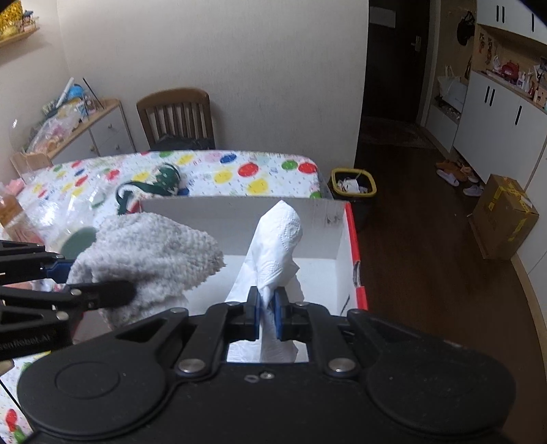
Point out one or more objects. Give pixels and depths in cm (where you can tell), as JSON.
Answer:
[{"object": "wooden chair", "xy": [176, 118], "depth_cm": 118.1}, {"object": "white paper towel", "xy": [277, 246], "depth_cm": 14.9}, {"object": "cardboard box", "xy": [503, 222]}, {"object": "polka-dot cloth", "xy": [239, 171], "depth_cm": 53.1}, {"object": "bin", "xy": [352, 186], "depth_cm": 124.9}]

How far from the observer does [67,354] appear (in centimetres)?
4.7

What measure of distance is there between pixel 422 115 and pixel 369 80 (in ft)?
2.417

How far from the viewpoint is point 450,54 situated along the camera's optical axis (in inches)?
62.70

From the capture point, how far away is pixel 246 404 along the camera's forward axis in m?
0.044

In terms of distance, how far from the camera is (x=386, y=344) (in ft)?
0.205

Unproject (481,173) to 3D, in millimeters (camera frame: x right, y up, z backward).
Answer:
(1692, 471, -1462)

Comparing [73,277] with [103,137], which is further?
[103,137]

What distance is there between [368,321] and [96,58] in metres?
1.601

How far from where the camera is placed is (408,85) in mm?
2137

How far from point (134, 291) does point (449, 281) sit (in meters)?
1.434

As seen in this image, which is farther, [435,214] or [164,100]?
[435,214]

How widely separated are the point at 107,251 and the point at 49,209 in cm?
60.4

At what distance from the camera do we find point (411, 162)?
188.9cm

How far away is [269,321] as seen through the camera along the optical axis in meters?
0.131

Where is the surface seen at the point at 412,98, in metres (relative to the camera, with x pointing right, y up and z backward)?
(1.612, 1.504, -2.243)

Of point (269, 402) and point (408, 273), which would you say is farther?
point (408, 273)

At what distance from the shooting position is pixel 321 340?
71 millimetres
